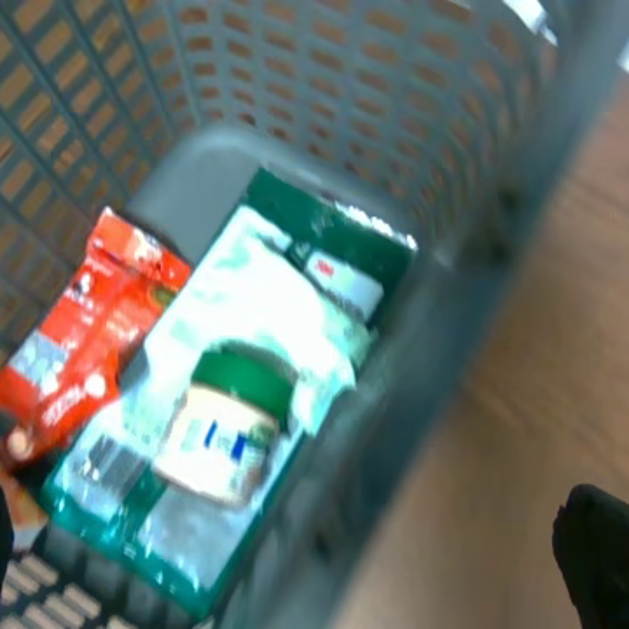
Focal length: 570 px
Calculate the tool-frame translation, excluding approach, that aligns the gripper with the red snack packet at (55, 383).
Left: 15.4 cm; down: 14.3 cm.
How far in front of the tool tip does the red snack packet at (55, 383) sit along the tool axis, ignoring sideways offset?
Approximately 26.0 cm.
